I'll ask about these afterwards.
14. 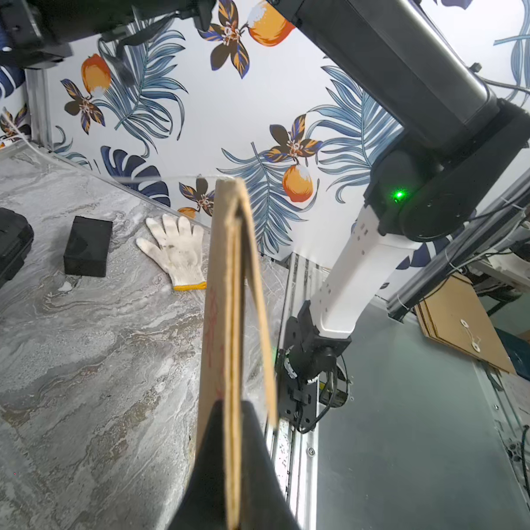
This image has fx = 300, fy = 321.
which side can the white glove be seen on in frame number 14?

left

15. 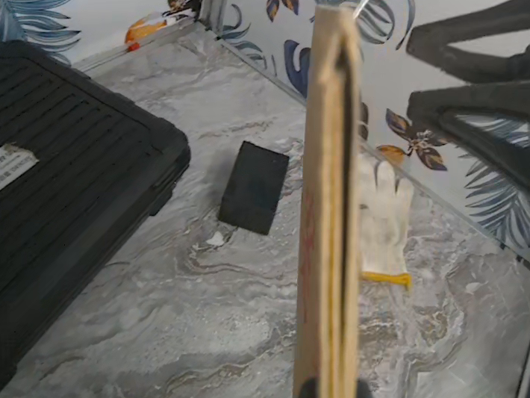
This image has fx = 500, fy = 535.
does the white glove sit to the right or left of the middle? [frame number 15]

right

